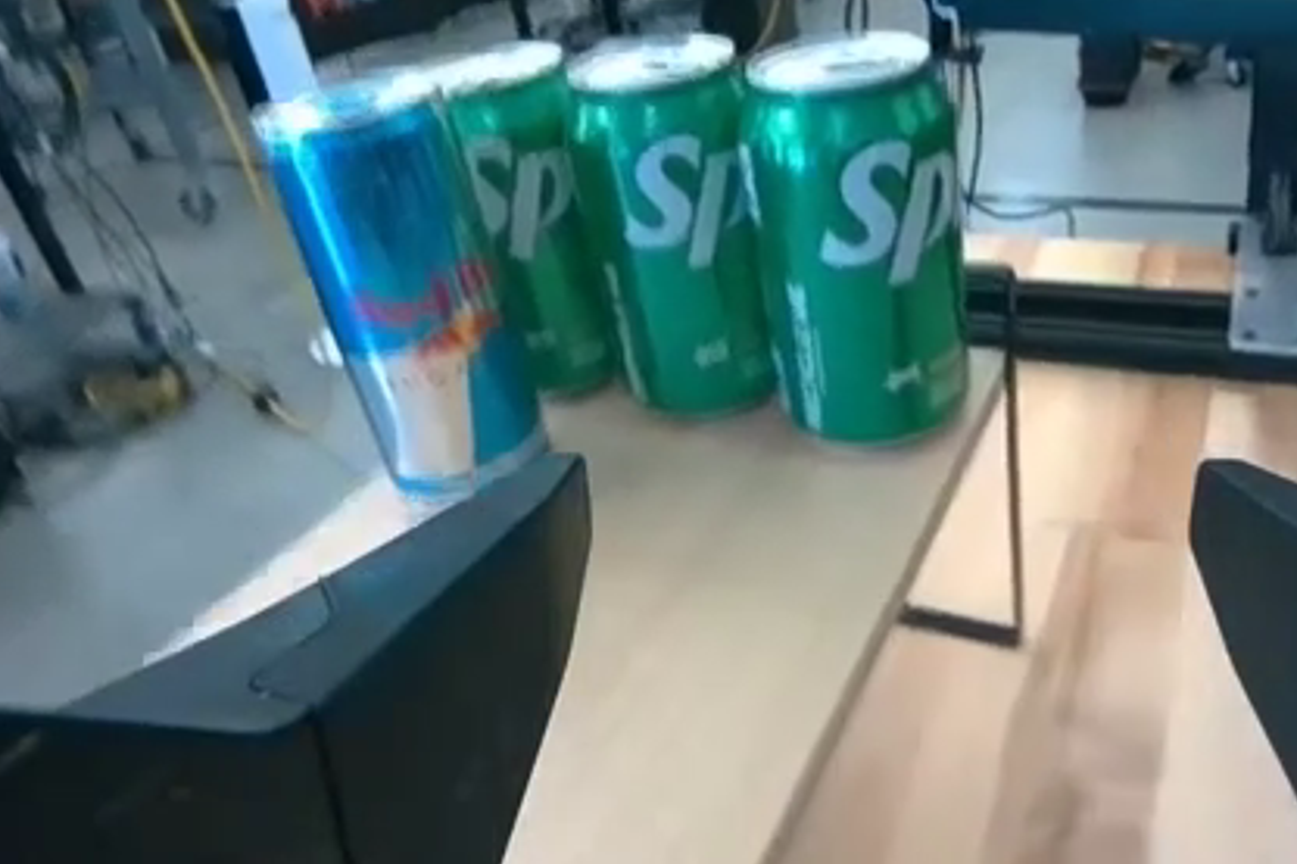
Q: In a horizontally flipped copy of this photo, which side would the green soda can at (849, 126) be on compared with the blue can at (366, 160), left or right?
A: left
Q: Which appears later when sweeping across the photo from left to right, the green soda can at (849, 126) or the blue can at (366, 160)?
A: the green soda can
